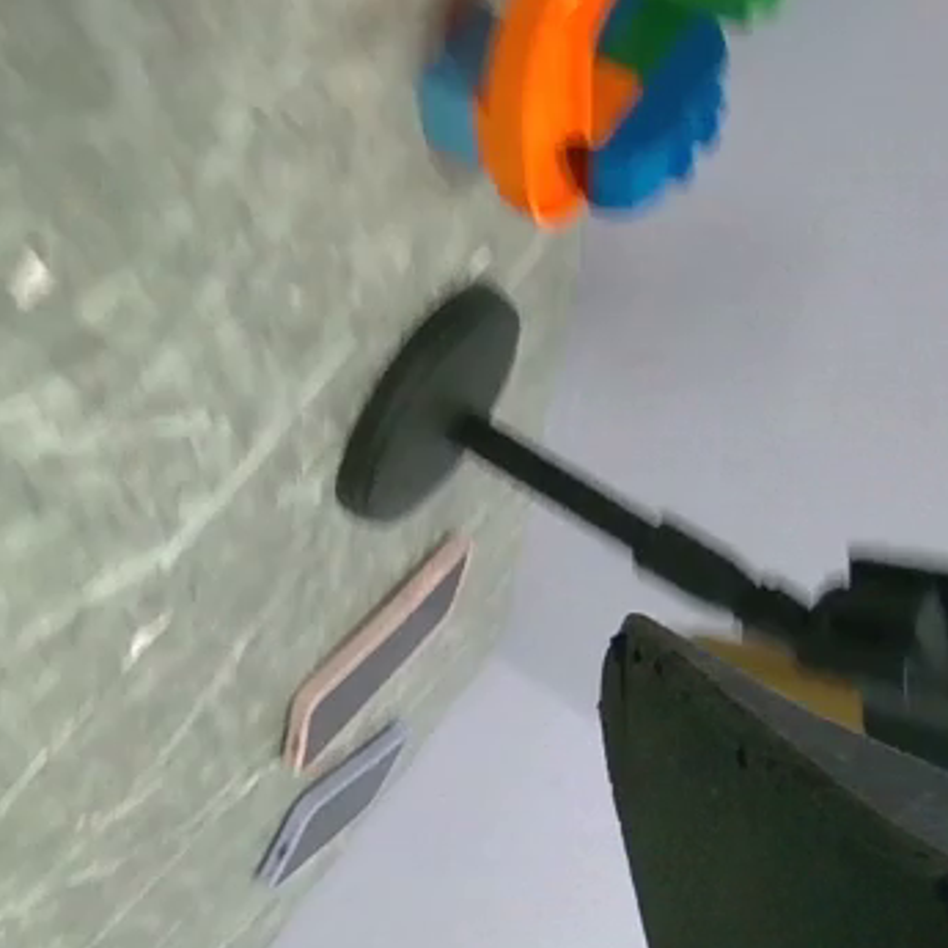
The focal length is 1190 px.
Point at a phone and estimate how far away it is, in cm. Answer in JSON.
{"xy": [386, 638], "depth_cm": 61.6}
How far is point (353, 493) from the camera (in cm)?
47.2
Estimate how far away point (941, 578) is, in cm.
37.5
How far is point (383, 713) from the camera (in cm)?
78.4
